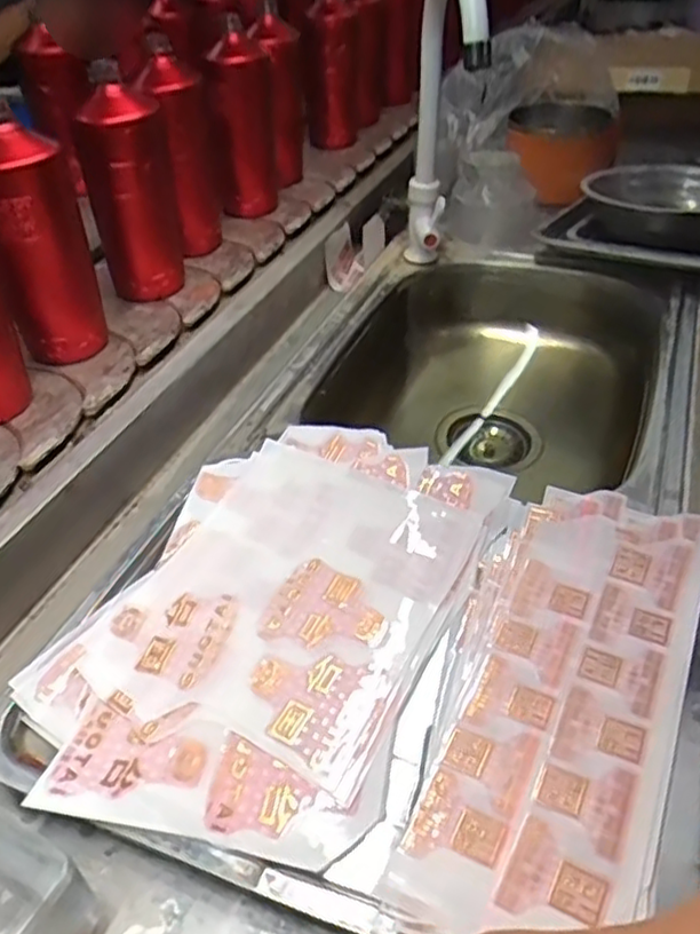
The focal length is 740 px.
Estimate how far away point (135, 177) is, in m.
0.68
